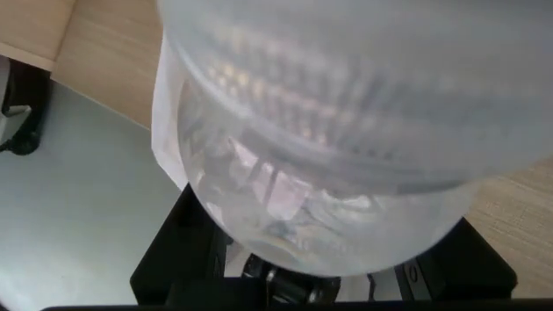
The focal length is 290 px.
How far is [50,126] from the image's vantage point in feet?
4.886

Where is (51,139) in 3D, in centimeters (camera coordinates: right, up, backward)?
(-119.9, 8.6, -147.8)

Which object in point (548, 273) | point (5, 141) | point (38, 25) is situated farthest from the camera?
point (5, 141)

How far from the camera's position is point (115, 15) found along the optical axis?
0.521 m

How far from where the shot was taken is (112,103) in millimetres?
499

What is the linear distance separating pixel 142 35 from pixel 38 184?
4.941 feet

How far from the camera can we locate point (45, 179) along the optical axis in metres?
1.491

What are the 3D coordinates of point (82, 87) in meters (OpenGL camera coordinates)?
(-0.369, 0.130, -0.530)

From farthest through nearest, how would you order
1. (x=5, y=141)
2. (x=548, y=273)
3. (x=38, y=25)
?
(x=5, y=141) > (x=38, y=25) > (x=548, y=273)

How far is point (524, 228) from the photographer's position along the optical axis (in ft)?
0.956

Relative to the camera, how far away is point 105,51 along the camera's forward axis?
1.708 feet

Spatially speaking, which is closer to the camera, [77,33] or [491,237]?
[491,237]

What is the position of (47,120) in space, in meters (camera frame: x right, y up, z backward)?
(-1.232, 0.187, -1.494)

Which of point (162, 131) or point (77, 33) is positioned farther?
point (77, 33)

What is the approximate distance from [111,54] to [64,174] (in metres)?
1.267

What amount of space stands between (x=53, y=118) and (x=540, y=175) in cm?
189.4

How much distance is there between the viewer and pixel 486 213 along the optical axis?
11.93 inches

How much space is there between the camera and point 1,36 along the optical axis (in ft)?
1.543

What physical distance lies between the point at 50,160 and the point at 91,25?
4.241ft

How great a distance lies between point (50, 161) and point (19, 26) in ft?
4.190

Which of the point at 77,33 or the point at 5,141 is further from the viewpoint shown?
the point at 5,141

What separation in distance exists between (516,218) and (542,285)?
2.63 inches

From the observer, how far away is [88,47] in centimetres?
53.8
